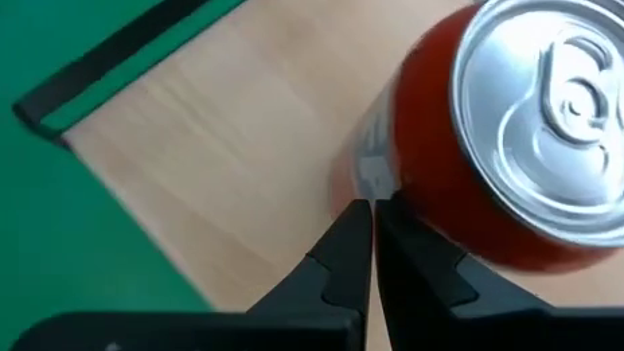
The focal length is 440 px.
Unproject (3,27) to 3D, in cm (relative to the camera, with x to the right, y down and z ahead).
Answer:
(-23.7, -11.4, 34.2)

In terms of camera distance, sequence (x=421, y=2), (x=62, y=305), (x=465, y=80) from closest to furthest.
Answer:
(x=465, y=80) < (x=421, y=2) < (x=62, y=305)

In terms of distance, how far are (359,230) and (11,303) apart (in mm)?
319

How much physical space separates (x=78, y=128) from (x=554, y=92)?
0.181 m

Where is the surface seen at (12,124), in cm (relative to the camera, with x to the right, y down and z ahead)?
(-21.9, -3.8, 33.1)

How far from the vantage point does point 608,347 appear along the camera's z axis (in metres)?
0.035

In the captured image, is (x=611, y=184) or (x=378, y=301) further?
(x=378, y=301)

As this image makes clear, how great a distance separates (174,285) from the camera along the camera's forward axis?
32.6 cm

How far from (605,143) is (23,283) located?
354 mm

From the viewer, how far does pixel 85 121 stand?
19.1 centimetres

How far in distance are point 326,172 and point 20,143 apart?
0.838 feet

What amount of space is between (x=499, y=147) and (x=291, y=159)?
0.409 ft

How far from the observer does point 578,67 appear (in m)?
0.087

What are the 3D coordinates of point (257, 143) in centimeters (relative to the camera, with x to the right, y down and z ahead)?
(-2.4, -1.5, 19.8)

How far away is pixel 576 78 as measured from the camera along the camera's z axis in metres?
0.087

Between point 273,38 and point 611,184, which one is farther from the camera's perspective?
point 273,38

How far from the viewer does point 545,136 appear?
3.34 inches

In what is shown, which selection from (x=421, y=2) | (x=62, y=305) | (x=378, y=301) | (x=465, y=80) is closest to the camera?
(x=465, y=80)

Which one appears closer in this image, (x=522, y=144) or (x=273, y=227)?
(x=522, y=144)

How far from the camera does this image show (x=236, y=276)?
0.188m

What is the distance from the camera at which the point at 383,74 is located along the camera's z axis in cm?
21.0

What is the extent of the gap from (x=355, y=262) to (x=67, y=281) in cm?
30.8

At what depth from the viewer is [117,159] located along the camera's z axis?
0.624 feet
